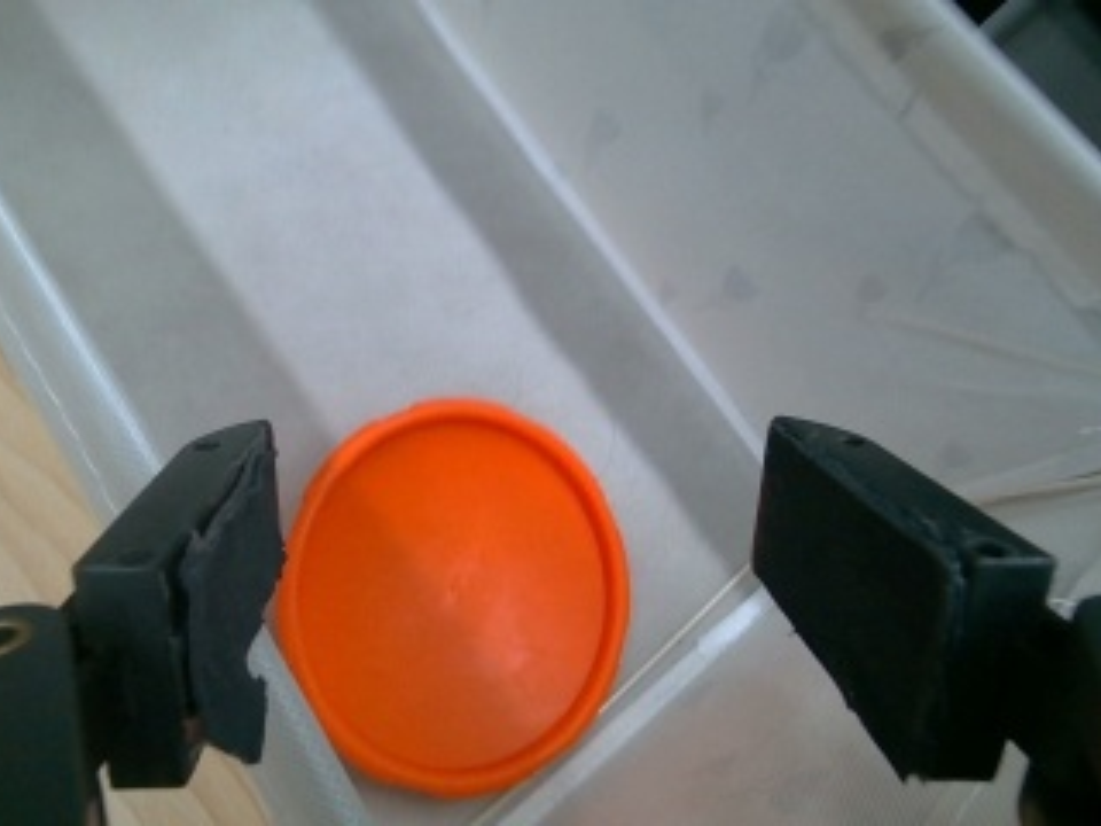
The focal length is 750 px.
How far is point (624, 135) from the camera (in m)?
0.36
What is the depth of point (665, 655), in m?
0.33
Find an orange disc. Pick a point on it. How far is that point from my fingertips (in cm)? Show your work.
Where the fingertips would meet: at (515, 456), depth ≈ 11.2 cm
Orange disc: at (452, 597), depth ≈ 29.5 cm
Ahead = object depth - fingertip depth = 29.5 - 11.2 = 18.3 cm
Right of the fingertips ≈ -1.0 cm
Down from the fingertips ≈ 6.6 cm
Total distance = √(ahead² + right² + down²) = √(18.3² + (-1.0)² + 6.6²) = 19.5 cm
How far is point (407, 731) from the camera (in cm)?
27.4
